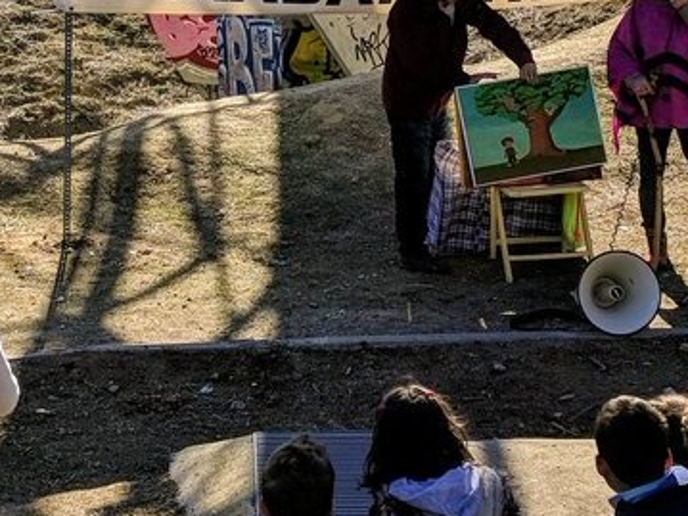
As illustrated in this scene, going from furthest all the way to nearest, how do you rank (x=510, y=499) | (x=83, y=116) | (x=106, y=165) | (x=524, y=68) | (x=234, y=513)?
(x=83, y=116) > (x=106, y=165) > (x=524, y=68) > (x=234, y=513) > (x=510, y=499)

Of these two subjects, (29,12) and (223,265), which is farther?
(29,12)

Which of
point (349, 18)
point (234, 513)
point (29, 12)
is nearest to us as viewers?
point (234, 513)

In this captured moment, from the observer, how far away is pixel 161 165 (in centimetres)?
1077

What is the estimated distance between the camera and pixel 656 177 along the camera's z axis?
28.1 feet

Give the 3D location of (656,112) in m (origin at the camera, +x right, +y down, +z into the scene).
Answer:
(1.66, -0.78, 8.29)

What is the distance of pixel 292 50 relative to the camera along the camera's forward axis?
54.7 ft

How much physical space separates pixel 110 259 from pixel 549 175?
8.81 feet

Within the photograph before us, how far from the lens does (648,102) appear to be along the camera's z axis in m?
8.28

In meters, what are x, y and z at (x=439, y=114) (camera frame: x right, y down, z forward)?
(0.54, -0.83, 8.82)

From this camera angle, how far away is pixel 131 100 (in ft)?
64.6

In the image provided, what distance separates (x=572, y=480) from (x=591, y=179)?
310 centimetres

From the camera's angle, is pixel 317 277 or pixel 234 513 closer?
pixel 234 513

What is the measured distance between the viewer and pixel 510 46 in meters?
8.58

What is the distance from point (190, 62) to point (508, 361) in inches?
528

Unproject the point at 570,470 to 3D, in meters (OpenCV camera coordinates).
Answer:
(0.87, 0.82, 6.01)

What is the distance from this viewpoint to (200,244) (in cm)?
949

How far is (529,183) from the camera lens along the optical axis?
853 centimetres

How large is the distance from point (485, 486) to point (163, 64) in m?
17.7

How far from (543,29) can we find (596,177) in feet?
43.8

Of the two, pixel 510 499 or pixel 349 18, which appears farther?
pixel 349 18

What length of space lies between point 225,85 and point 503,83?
892cm

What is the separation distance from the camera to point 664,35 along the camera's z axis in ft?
27.0
